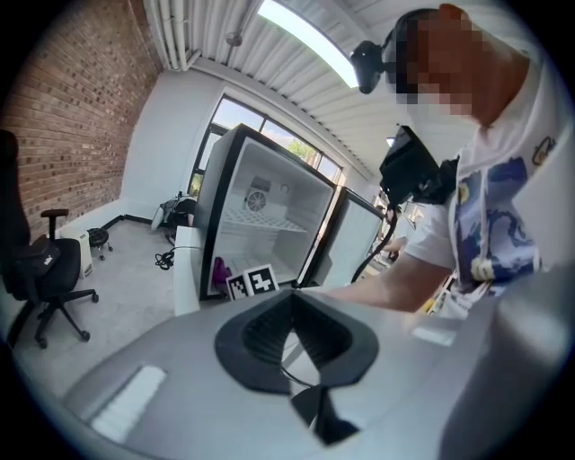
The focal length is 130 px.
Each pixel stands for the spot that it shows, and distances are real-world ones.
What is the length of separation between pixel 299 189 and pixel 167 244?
1998 millimetres

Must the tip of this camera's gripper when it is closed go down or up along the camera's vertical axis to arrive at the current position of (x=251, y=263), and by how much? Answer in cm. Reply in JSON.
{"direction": "down", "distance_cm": 10.0}

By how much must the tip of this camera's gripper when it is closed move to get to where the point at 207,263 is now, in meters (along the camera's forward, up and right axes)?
(0.175, -0.034, -0.201)

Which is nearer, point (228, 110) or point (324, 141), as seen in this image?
point (228, 110)

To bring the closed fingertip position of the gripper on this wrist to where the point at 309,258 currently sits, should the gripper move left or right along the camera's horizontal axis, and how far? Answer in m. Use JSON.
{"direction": "right", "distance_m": 0.073}

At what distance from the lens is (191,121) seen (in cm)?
145.0

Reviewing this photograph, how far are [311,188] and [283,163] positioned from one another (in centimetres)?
20.7

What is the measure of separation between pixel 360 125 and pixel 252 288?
2.823 m

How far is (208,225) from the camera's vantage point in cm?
26.1

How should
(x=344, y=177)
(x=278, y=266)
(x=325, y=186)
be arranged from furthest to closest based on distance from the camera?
(x=344, y=177)
(x=278, y=266)
(x=325, y=186)

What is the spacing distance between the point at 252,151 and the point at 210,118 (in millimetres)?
2258

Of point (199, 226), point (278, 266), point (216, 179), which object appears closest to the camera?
point (216, 179)

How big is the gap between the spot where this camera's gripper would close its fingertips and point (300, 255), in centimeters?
42.3

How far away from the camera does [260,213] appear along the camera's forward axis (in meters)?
0.533

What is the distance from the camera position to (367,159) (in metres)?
2.987

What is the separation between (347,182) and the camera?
345.5cm

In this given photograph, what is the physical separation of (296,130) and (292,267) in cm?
288.4

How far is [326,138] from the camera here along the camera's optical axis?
257.4 centimetres

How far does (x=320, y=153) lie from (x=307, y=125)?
93.7 centimetres

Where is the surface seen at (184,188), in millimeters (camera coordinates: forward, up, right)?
(1824, 623, -1683)

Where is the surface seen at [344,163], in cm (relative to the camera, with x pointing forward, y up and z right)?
(334.6, 171.6, 151.1)

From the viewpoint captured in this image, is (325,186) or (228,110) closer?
(325,186)

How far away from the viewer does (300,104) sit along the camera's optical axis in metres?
1.901

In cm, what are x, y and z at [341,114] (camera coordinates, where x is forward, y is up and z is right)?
(179.7, 188.3, 88.3)

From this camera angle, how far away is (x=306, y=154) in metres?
2.939

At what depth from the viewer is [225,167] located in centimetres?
23.4

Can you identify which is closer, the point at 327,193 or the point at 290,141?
the point at 327,193
